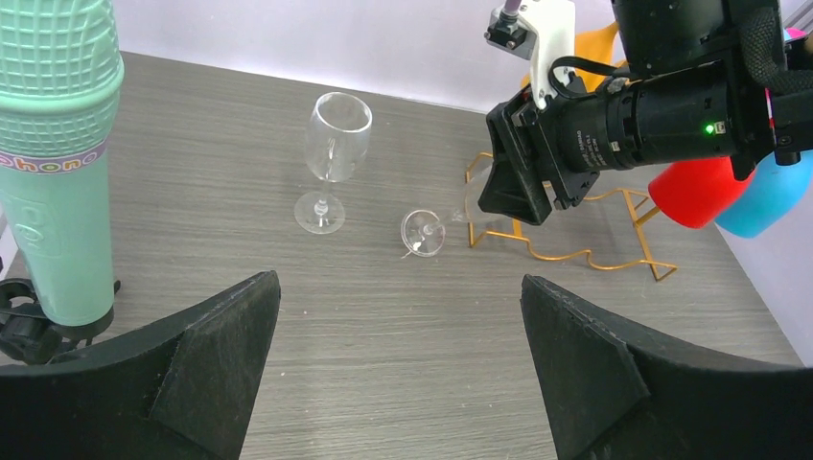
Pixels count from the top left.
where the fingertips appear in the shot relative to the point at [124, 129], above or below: below
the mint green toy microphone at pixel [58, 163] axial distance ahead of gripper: 0.022 meters
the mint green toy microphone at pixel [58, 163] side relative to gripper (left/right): left
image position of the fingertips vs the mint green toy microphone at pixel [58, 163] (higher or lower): lower
